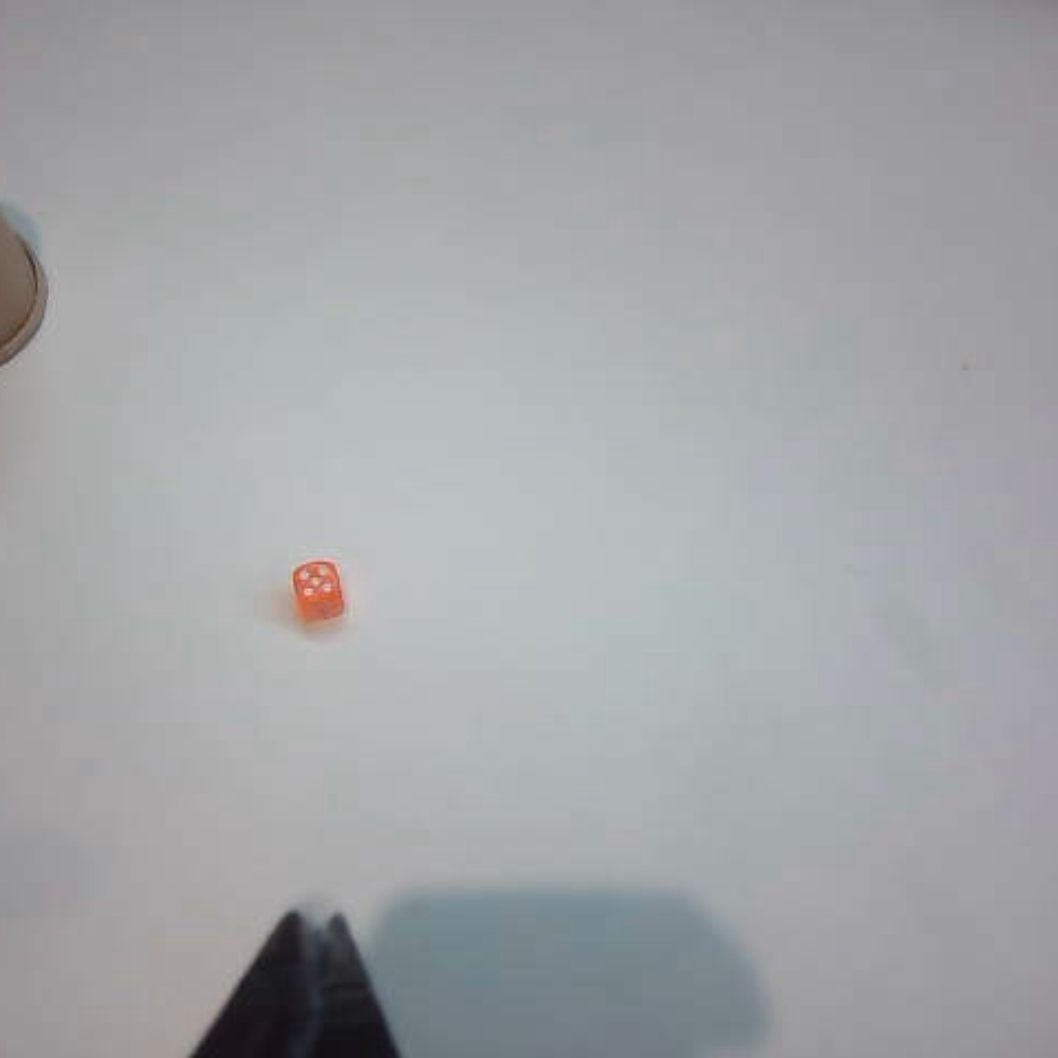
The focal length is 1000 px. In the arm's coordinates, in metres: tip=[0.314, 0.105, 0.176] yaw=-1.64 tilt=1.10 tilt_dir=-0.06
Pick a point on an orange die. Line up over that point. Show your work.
Orange die: at (314, 578)
Going straight down, the gripper lands at: (371, 1047)
Offset right in the picture ≈ -0.018 m
Offset up in the picture ≈ 0.107 m
Picture right, in the arm's axes = (cos(yaw), sin(yaw)) = (cos(-1.64), sin(-1.64)) = (-0.069, -0.998)
Picture up, in the arm's axes = (-sin(yaw), cos(yaw)) = (0.998, -0.069)
Move = offset right × picture right + offset up × picture up = -0.018 × (-0.069, -0.998) + 0.107 × (0.998, -0.069) = (0.108, 0.011) m
Target = tip + move = (0.314, 0.105) + (0.108, 0.011) = (0.422, 0.116) m
Distance to move = √(0.108² + 0.011²) = 0.109 m
Lined up to begin with (within 0.02 m)? 0.109 ≥ 0.02, so no
